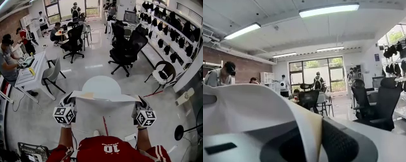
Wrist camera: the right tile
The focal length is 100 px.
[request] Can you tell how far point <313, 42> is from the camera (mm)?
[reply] 3734 millimetres
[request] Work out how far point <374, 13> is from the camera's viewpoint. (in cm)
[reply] 175.4 centimetres
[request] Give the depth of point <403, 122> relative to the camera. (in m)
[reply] 1.447 metres
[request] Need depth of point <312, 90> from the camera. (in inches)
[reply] 78.9 inches
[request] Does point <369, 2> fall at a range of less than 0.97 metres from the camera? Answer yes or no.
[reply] no
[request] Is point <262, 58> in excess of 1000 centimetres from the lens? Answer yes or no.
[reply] no
